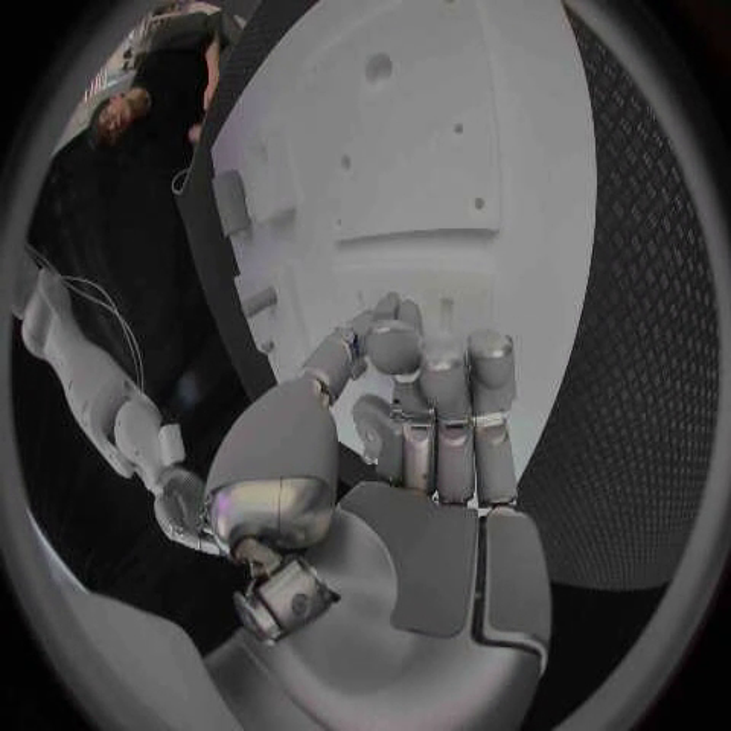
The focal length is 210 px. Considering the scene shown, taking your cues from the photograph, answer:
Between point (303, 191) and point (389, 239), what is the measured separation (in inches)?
3.30

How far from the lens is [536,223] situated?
0.245 feet

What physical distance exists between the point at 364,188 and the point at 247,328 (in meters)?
0.314

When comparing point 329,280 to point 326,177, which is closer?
point 326,177

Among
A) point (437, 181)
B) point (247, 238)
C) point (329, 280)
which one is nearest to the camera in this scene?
point (437, 181)

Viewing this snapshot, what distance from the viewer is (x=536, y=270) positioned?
8.5 cm

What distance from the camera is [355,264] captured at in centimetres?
14.7

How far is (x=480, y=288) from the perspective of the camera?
0.103 meters

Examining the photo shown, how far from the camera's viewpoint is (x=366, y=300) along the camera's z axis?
0.496ft

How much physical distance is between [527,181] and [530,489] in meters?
0.202

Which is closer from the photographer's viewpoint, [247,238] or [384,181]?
[384,181]

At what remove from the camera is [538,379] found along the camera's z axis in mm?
107

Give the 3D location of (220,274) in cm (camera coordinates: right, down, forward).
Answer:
(-28.4, -14.0, 32.3)

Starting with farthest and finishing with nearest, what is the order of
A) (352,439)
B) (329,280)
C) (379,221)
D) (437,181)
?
(352,439), (329,280), (379,221), (437,181)

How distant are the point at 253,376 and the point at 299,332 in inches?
11.99

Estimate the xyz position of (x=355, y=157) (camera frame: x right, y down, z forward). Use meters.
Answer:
(-0.008, -0.106, 0.107)

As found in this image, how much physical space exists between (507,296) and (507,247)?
0.073 ft

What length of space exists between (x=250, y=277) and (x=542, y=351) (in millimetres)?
305

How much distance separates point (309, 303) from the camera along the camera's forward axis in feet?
0.649

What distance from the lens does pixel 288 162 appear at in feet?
0.449

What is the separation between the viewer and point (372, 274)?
0.138 m

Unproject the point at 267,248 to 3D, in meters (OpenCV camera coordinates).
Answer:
(-0.113, -0.105, 0.202)

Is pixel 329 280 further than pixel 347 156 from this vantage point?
Yes
